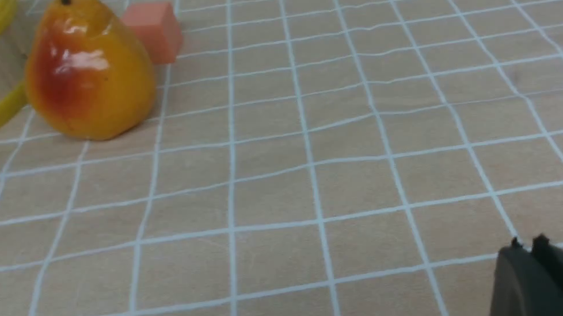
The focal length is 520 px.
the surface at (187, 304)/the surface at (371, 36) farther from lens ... the surface at (371, 36)
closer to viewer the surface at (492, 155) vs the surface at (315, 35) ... the surface at (492, 155)
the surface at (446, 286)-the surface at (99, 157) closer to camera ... the surface at (446, 286)
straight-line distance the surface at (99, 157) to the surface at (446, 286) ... 23.5 cm
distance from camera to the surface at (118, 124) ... 35.6 cm
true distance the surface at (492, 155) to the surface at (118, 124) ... 24.2 cm
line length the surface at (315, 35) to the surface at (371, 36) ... 4.8 cm
